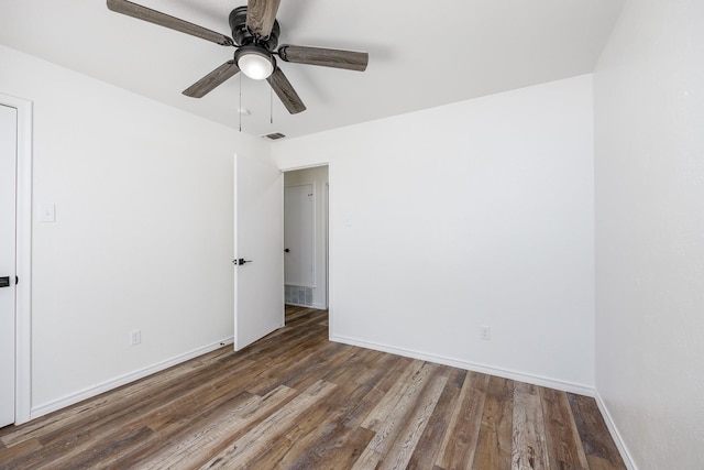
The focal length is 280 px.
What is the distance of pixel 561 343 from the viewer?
2219mm

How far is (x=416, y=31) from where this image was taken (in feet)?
5.57

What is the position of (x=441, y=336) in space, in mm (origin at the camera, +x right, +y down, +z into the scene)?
(850, 960, 2688)

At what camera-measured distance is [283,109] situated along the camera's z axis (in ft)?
9.00

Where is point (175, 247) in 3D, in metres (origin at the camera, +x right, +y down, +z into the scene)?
(-1.69, 0.12, 2.71)

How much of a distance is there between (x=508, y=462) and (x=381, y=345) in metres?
1.58

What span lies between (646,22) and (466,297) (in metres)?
2.02

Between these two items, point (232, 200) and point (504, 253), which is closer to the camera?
point (504, 253)

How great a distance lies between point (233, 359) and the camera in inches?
110

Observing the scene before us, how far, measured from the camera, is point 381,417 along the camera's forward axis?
1.91m

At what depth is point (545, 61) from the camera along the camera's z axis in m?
1.99

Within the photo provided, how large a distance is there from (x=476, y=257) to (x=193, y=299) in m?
2.78

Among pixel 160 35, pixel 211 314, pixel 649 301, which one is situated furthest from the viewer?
pixel 211 314

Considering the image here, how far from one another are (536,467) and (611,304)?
1.07 m

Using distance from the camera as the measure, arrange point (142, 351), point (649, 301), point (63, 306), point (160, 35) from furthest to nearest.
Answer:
point (142, 351) > point (63, 306) > point (160, 35) > point (649, 301)

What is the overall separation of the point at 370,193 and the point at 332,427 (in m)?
2.11

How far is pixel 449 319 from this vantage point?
2646 millimetres

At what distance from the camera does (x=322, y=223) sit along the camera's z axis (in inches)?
181

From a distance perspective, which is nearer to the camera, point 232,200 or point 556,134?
point 556,134

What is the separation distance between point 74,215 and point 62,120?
680 millimetres

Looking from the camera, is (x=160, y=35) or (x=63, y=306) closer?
(x=160, y=35)

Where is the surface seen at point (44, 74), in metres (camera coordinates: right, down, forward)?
(-2.12, -1.11, 1.96)

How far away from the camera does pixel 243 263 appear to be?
2998mm
